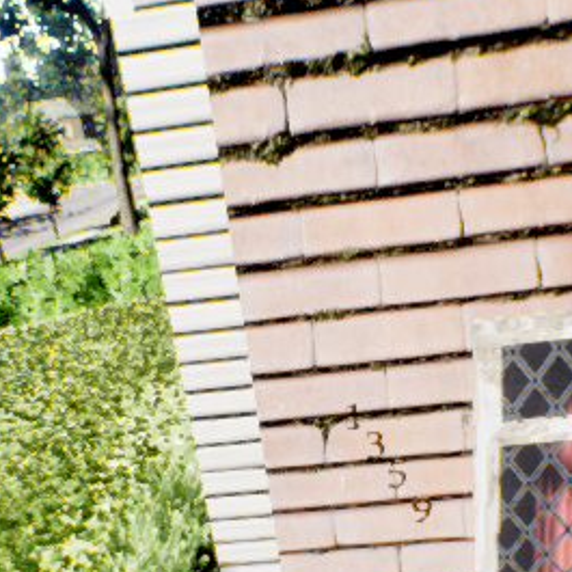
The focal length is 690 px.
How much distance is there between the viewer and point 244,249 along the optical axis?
244cm

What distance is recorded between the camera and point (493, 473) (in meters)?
2.63

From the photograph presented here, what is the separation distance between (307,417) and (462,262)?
2.56 feet

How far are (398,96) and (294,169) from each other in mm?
383

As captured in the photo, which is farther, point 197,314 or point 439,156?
point 197,314

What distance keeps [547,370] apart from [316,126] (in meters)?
1.44

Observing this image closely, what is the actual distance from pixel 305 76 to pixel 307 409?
1.11 meters

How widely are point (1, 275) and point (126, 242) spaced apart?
126 inches

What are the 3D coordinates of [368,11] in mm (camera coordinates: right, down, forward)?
(239, -781, 2269)

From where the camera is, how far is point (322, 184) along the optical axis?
238 centimetres

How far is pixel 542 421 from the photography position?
253 centimetres

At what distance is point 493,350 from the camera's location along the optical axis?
2478mm

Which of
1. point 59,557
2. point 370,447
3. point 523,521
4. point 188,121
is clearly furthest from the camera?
point 59,557

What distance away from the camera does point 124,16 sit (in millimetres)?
3397

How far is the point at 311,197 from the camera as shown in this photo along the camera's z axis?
2.39 metres

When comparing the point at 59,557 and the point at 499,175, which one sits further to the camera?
the point at 59,557

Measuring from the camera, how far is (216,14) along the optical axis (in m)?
2.29

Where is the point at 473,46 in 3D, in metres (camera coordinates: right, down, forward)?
(0.56, -0.69, 2.28)

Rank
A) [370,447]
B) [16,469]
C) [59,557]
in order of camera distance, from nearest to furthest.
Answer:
1. [370,447]
2. [59,557]
3. [16,469]

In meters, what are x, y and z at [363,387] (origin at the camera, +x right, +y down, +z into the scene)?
(0.28, 0.38, 2.53)

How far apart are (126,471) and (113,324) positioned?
337 inches

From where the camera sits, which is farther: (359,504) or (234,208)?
(359,504)

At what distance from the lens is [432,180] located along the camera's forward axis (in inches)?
93.1
